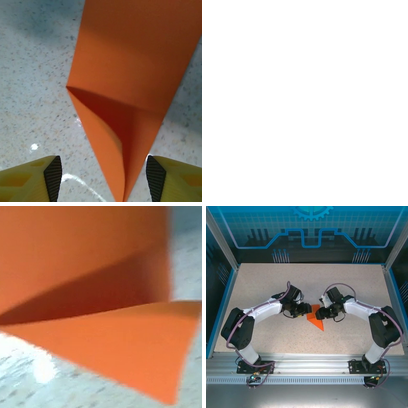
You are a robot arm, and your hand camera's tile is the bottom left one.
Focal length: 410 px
the spot at pixel (88, 289) camera distance = 18 cm
the spot at pixel (163, 251) camera depth = 20 cm
depth to the spot at pixel (98, 291) = 18 cm
measured depth of the spot at pixel (178, 334) = 21 cm
distance to the spot at pixel (191, 390) minus distance to the spot at pixel (41, 245) = 9 cm
camera-to-spot at pixel (99, 360) distance = 19 cm
